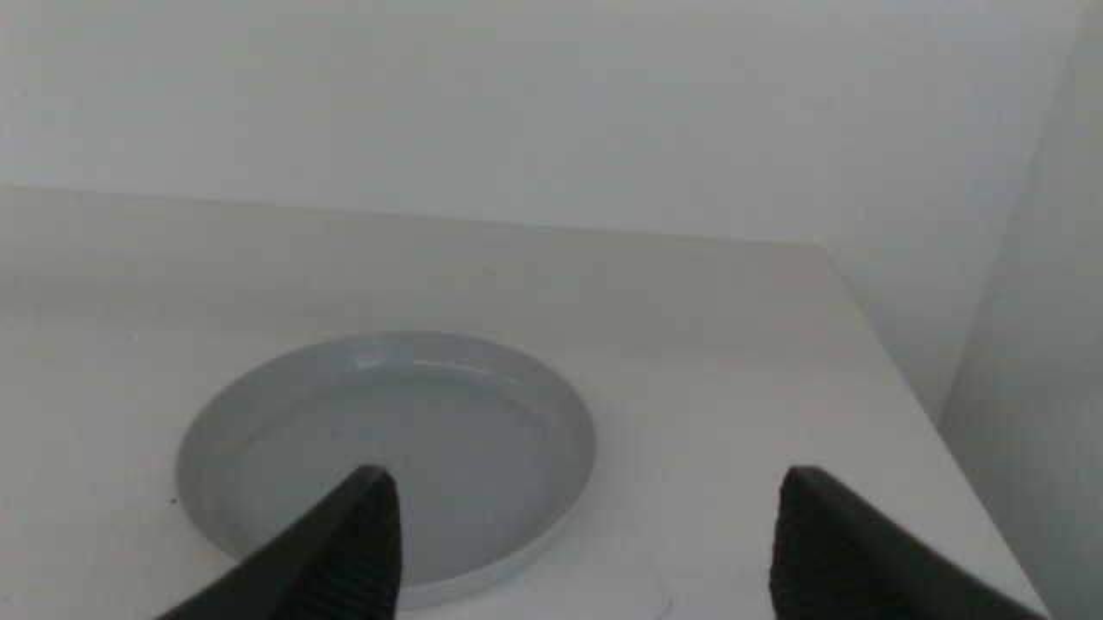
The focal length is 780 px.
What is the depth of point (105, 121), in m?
0.626
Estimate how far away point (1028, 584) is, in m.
0.344
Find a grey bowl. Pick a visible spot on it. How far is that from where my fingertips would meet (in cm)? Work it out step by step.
Where the fingertips would meet: at (595, 515), depth ≈ 11.9 cm
Grey bowl: at (426, 403), depth ≈ 42.2 cm
Forward = object depth − fingertip depth = 42.2 − 11.9 = 30.3 cm
Right of the fingertips ≈ -7.4 cm
Down from the fingertips ≈ 2.0 cm
Straight-line distance = √(forward² + right² + down²) = √(30.3² + (-7.4)² + 2.0²) = 31.3 cm
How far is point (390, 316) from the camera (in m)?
0.507
